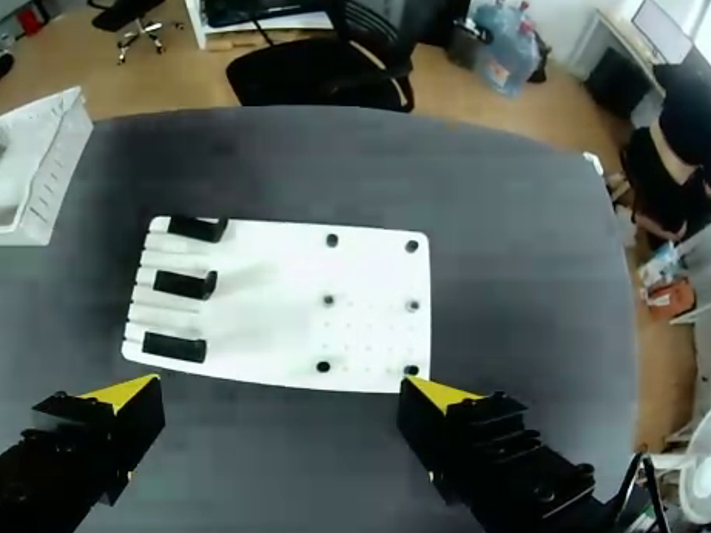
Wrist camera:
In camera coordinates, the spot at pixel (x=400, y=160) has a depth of 15 inches.
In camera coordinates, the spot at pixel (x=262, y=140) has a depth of 15 inches.
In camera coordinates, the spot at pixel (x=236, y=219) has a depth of 13 inches.
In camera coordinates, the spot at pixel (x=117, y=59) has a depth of 57 inches.
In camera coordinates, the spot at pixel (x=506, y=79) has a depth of 58 inches.
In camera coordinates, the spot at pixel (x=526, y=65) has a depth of 53 inches.
